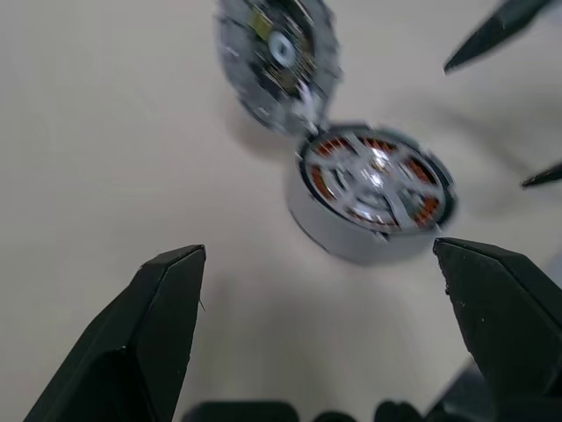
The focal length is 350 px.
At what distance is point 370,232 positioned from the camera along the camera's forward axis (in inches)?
6.28

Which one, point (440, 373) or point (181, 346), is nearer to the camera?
point (181, 346)

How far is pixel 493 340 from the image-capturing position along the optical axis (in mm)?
75

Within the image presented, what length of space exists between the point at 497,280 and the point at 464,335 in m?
0.021

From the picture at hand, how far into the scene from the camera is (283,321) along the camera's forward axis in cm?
14.6

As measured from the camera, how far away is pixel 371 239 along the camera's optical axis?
16.3 centimetres

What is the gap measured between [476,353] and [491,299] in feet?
0.050

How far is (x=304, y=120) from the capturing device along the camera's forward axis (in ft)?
0.614

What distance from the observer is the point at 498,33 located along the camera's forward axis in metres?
0.187

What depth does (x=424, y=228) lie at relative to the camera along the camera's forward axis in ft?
0.551

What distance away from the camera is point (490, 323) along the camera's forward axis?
0.077m

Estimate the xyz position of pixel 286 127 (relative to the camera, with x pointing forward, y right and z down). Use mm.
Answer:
(180, 3, -44)

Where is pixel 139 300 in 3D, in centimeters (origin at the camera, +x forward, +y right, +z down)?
(6.8, -2.8, 1.7)

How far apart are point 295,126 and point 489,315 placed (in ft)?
0.436

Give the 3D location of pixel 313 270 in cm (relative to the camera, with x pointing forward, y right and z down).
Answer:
(16.8, 1.6, 2.8)

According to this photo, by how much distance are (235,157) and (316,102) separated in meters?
0.055

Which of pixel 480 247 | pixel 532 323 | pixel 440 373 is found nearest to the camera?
pixel 532 323

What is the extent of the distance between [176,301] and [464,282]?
7.2cm

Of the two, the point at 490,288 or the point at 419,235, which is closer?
the point at 490,288

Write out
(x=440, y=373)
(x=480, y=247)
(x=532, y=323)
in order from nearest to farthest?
(x=532, y=323), (x=480, y=247), (x=440, y=373)

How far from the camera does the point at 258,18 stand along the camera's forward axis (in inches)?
6.39

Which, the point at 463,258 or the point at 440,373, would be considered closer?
the point at 463,258
